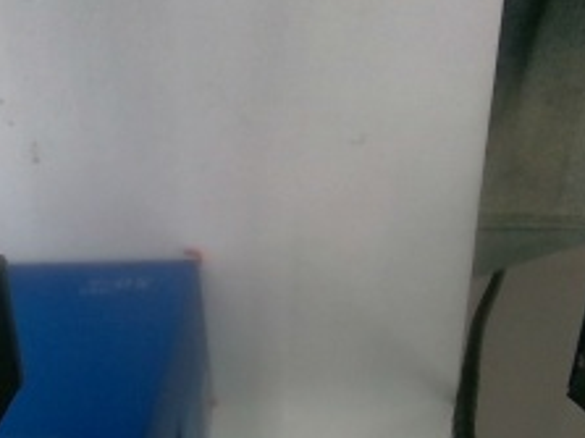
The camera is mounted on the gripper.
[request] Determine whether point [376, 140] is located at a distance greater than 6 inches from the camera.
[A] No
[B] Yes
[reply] [B]
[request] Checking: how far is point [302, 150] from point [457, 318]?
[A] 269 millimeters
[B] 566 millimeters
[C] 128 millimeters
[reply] [C]
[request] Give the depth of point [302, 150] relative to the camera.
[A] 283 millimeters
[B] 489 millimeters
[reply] [A]
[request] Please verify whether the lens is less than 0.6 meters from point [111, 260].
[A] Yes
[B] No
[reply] [A]
